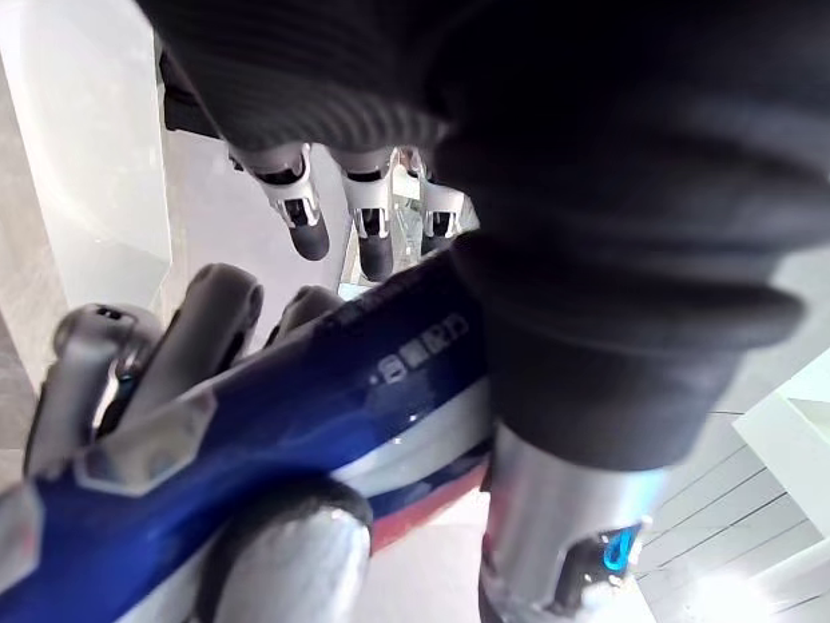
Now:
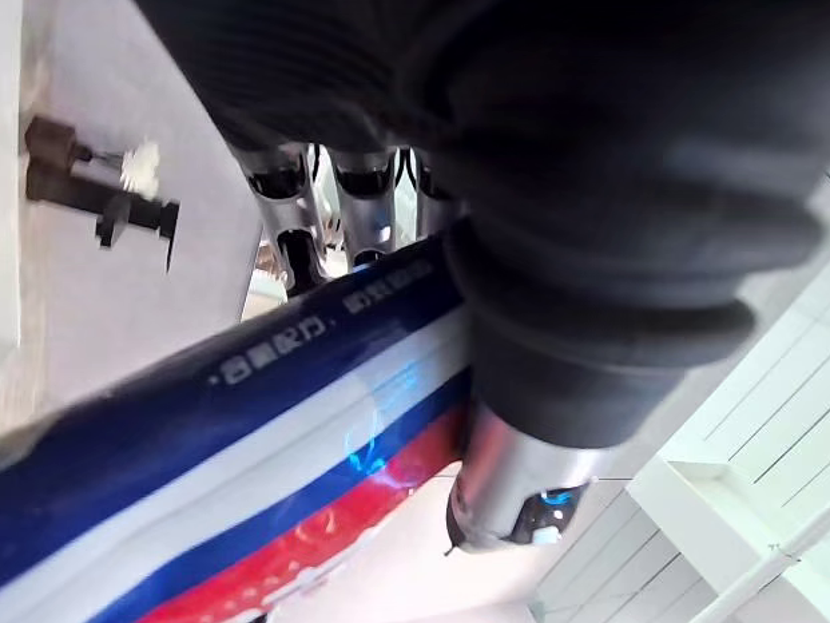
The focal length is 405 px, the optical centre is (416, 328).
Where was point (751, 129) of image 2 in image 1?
on the gripper
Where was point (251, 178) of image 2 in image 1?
on the gripper
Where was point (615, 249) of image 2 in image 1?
on the gripper
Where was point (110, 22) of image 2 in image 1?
out of view
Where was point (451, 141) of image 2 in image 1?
on the gripper
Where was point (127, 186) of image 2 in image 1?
hidden
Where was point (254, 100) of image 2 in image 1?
on the gripper
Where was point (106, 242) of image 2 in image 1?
hidden
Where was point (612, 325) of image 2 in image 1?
on the gripper
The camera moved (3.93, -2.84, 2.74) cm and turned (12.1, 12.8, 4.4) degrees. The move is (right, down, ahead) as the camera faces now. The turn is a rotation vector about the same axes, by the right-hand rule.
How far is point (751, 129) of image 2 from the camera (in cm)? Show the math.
In image 1: it moves with the camera, so can't triangulate
Depth ≈ 4.0 cm
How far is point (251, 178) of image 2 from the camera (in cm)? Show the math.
In image 1: it moves with the camera, so can't triangulate
Depth ≈ 11.8 cm
